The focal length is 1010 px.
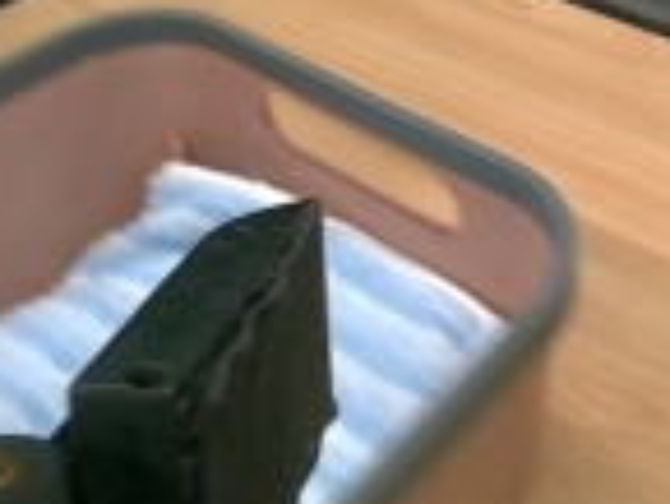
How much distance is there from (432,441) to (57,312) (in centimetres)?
17.1

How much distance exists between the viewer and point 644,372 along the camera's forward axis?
31.3 cm

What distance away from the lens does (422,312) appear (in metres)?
0.297

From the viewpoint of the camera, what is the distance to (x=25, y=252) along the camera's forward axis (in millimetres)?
357

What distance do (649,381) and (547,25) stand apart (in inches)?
8.44

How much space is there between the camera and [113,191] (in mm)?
370

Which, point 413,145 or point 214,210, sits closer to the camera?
point 413,145

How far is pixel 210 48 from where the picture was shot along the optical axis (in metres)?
0.336

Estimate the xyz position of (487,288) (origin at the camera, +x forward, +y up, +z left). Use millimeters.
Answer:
(287, -11, -44)

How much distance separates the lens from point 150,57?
34.5cm

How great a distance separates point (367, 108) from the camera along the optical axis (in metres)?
0.291

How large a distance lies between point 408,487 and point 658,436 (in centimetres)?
11.7

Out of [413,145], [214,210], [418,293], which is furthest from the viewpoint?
[214,210]

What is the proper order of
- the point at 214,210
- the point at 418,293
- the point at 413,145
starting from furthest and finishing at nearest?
the point at 214,210
the point at 418,293
the point at 413,145

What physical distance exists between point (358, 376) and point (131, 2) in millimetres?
296

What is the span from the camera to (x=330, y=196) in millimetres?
330

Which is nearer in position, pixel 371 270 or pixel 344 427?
pixel 344 427

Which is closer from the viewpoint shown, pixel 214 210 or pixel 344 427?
pixel 344 427

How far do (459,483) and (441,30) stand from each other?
0.928ft

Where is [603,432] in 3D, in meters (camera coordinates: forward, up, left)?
(0.300, -0.055, -0.082)

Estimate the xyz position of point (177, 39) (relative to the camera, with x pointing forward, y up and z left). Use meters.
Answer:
(0.340, 0.069, 0.049)

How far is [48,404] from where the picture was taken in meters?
0.308
